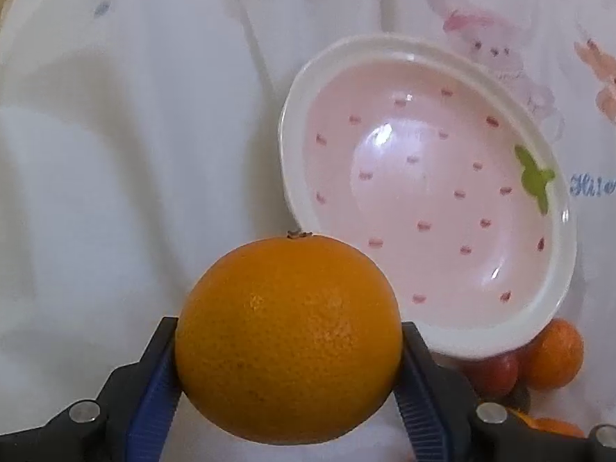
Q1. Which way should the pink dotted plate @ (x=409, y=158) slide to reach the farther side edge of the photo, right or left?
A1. Left

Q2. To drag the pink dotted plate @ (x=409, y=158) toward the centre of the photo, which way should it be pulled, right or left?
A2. Left

